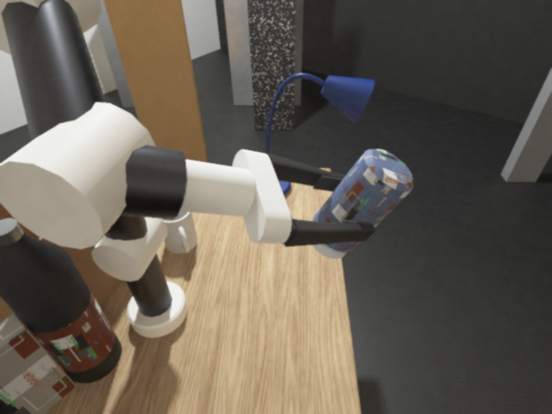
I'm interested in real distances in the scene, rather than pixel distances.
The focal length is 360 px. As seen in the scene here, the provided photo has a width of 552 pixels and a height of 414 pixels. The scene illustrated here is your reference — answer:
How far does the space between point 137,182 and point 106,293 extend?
51.8 cm

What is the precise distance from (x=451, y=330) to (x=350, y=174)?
1237 millimetres

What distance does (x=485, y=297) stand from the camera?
4.823 feet

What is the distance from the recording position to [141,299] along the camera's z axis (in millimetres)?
606

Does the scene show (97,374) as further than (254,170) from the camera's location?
Yes

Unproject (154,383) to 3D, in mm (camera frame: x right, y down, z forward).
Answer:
(-196, 286, 587)

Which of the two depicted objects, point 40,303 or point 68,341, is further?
point 68,341

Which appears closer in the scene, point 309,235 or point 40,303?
point 309,235

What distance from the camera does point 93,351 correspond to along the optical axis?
0.551 meters

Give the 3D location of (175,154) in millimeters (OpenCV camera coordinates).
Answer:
(-82, -43, 295)

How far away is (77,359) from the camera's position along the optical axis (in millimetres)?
540

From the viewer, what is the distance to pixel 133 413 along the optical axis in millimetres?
553

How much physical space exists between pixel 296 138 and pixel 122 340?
1977 millimetres

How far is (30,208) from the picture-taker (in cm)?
25.2

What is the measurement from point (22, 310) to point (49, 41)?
337 mm

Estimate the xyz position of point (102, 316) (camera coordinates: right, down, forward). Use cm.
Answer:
(-27.0, 17.0, 56.3)

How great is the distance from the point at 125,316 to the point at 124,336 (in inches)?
1.65

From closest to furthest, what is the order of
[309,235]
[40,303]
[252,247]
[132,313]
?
[309,235], [40,303], [132,313], [252,247]

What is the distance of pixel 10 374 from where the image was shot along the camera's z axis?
481 mm

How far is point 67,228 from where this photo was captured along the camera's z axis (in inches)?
10.18

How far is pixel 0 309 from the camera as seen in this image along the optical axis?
55.6 centimetres

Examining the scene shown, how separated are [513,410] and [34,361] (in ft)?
4.388

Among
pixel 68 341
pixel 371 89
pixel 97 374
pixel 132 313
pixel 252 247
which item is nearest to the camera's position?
pixel 68 341
